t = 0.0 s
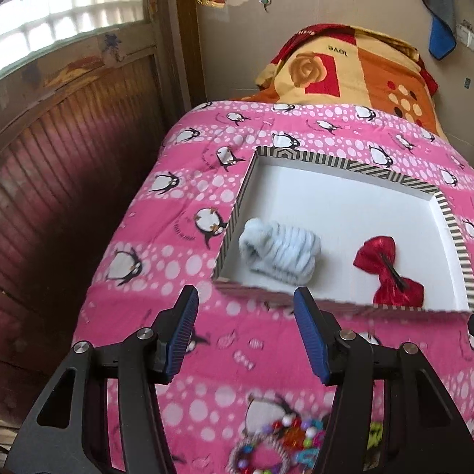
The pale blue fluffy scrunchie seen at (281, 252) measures 79 mm across.
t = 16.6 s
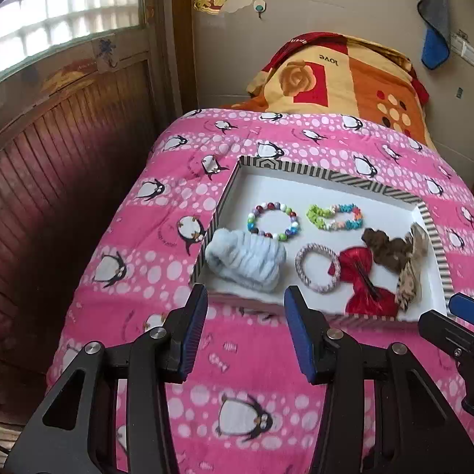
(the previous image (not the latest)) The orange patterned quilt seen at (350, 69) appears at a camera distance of 421 mm.
